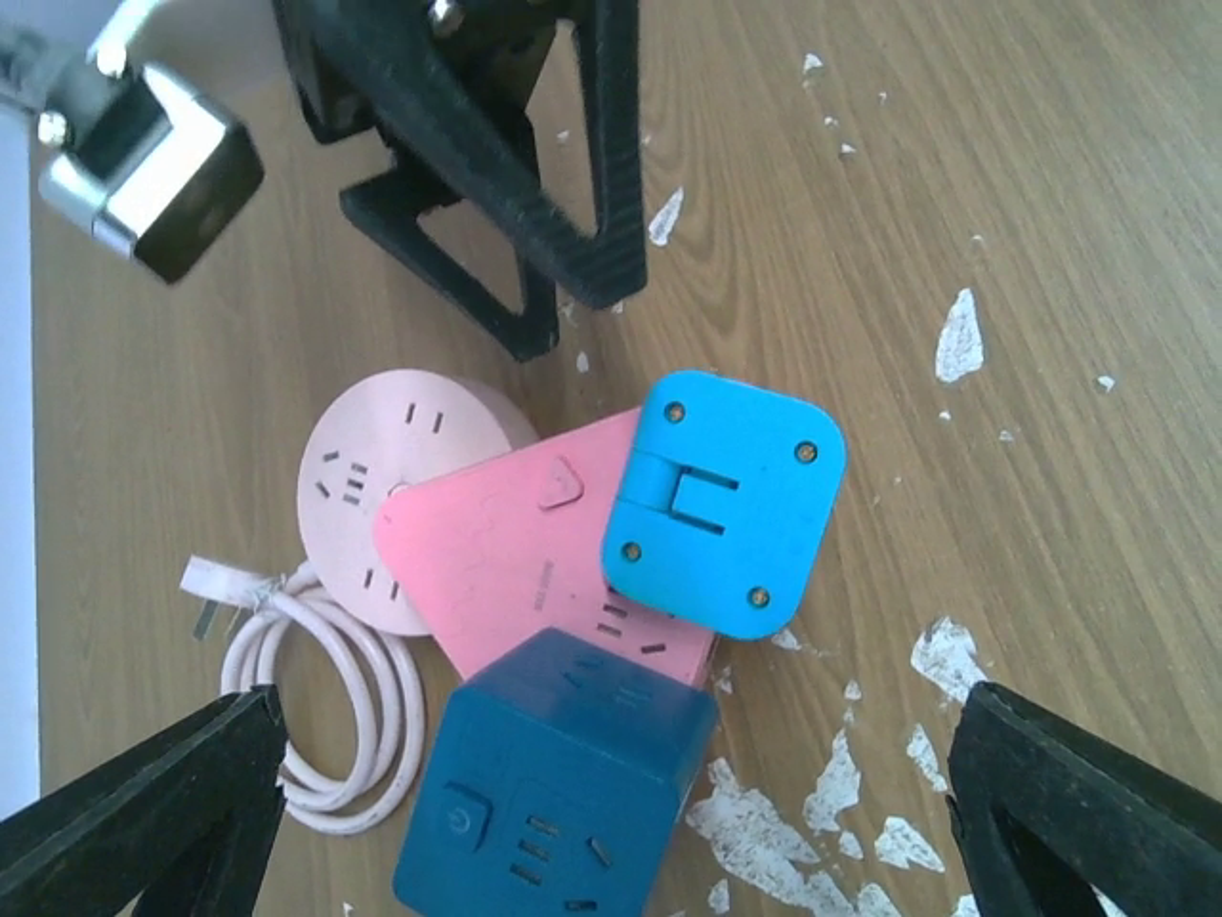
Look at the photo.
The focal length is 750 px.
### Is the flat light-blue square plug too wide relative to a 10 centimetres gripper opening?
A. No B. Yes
A

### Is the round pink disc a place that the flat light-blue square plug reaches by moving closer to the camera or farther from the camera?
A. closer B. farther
B

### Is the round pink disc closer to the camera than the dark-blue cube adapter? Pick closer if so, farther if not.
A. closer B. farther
B

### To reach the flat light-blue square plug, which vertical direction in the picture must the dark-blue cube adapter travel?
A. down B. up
B

